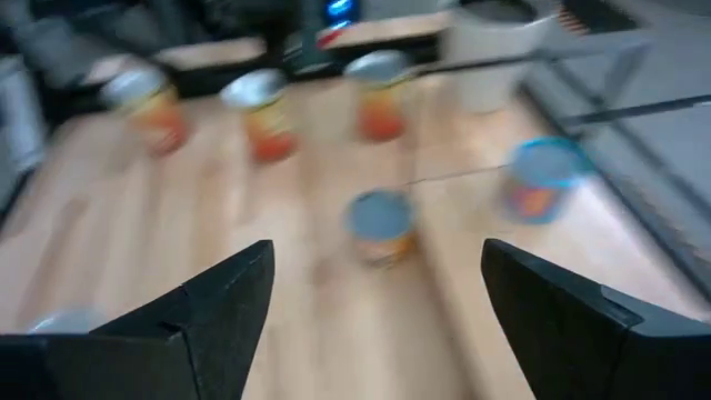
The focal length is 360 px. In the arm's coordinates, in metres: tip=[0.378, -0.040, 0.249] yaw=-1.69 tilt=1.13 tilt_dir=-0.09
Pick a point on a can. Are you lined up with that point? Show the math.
Can: pixel (252, 95)
Going straight down, the gripper lands: below the picture
Error right in the picture ≈ -0.140 m
Error up in the picture ≈ 0.326 m
Picture right, in the arm's axes = (cos(yaw), sin(yaw)) = (cos(-1.69), sin(-1.69)) = (-0.119, -0.993)
Picture up, in the arm's axes = (-sin(yaw), cos(yaw)) = (0.993, -0.119)
Move = error right × picture right + error up × picture up = -0.140 × (-0.119, -0.993) + 0.326 × (0.993, -0.119) = (0.340, 0.100) m
Target = tip + move = (0.378, -0.040) + (0.340, 0.100) = (0.718, 0.060) m
Distance to move = √(0.340² + 0.100²) = 0.354 m
Lined up (within 0.02 m)? 0.354 ≥ 0.02, so no
